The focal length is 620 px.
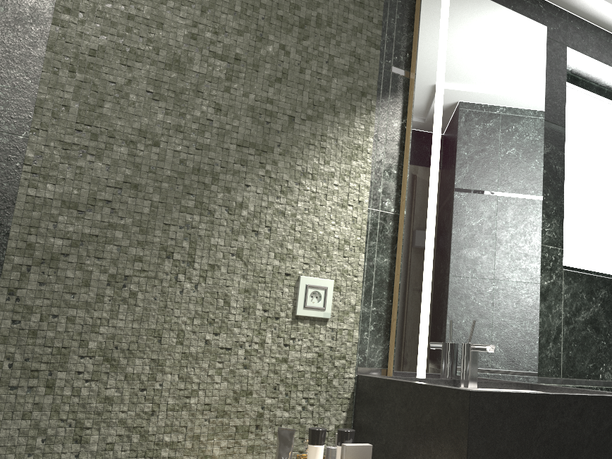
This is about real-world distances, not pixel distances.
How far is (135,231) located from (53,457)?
2.03 feet

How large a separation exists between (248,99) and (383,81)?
0.54m

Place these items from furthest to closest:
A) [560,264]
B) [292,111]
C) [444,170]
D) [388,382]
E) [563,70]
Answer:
[563,70]
[560,264]
[444,170]
[292,111]
[388,382]

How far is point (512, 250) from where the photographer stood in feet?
7.83

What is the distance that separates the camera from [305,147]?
213 centimetres

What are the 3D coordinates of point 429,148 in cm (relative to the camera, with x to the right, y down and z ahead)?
(46, -31, 229)

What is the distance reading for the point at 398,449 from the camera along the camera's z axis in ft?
5.88

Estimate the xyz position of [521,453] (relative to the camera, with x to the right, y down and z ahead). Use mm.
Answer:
(567, 598, 1576)

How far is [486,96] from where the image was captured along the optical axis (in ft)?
7.99

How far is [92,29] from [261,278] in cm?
87

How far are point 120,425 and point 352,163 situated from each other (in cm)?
108

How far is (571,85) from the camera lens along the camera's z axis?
9.86ft

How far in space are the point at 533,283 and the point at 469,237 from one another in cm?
37

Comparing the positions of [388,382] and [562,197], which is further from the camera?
[562,197]

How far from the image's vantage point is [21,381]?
173 centimetres

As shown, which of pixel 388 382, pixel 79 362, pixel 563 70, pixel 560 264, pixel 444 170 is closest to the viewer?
pixel 79 362

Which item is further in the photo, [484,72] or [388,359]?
[484,72]

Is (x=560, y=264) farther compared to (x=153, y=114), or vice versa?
(x=560, y=264)

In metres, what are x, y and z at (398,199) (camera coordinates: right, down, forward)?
(0.34, -0.11, 2.26)

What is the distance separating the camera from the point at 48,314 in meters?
1.77

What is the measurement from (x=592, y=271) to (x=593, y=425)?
4.49 feet

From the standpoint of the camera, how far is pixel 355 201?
218cm

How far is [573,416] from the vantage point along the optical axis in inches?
65.6
